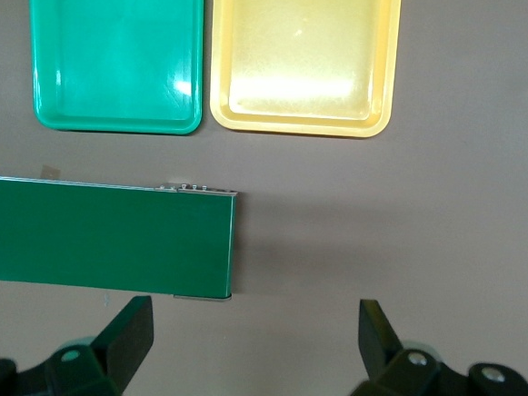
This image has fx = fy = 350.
The alignment correction needed for the yellow tray at pixel column 304, row 45 in the end effector's frame is 48mm right and 217mm up.
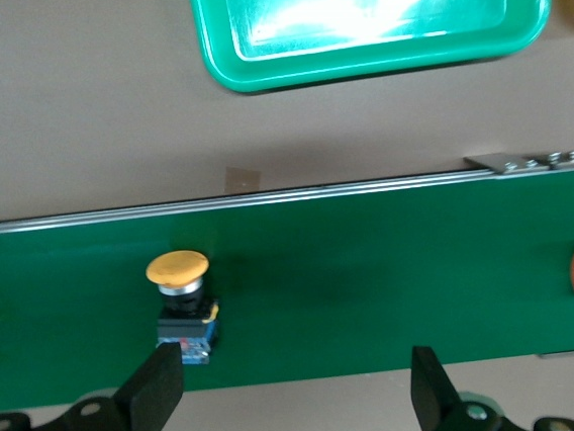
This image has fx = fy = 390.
The alignment correction needed for the yellow button at pixel column 176, row 269 in the end effector's frame is 88mm left and 11mm up.
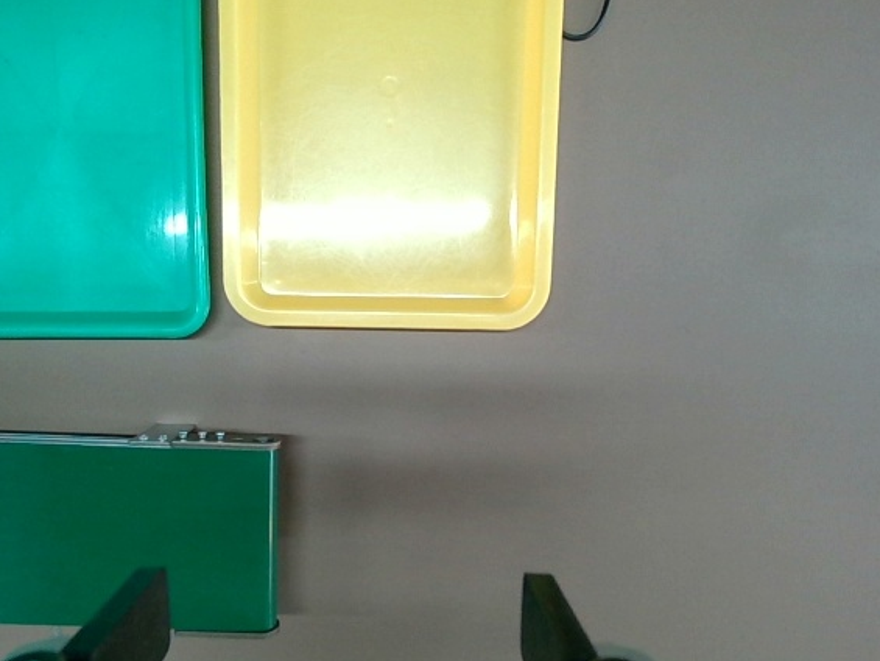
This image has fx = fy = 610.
The alignment correction needed for the yellow tray at pixel column 388, row 131 in the end effector's frame is 13mm right and 214mm up.
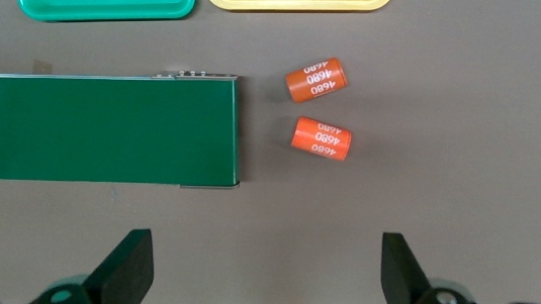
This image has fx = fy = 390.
The alignment correction needed for the orange cylinder at pixel column 322, row 78 in the end effector's frame is 50mm right and 45mm up.
